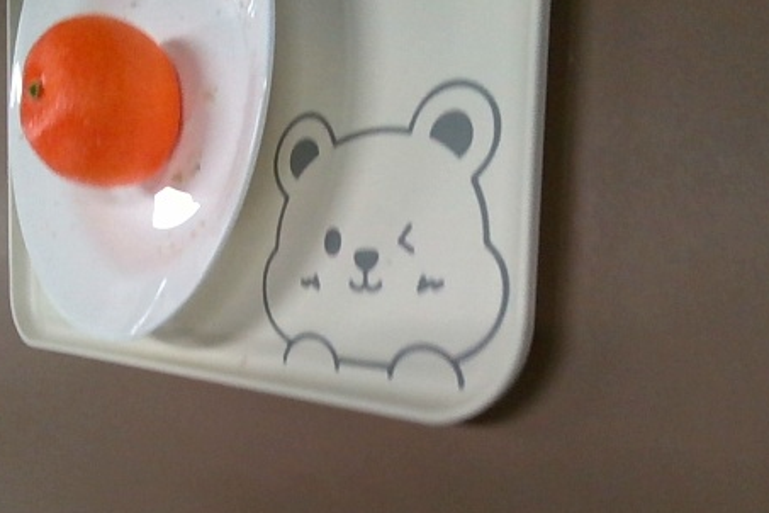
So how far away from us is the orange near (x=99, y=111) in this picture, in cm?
27.9 centimetres

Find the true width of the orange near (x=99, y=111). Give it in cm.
6.7 centimetres

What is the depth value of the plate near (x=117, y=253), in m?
0.367 metres

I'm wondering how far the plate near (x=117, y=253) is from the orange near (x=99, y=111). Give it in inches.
4.0 inches

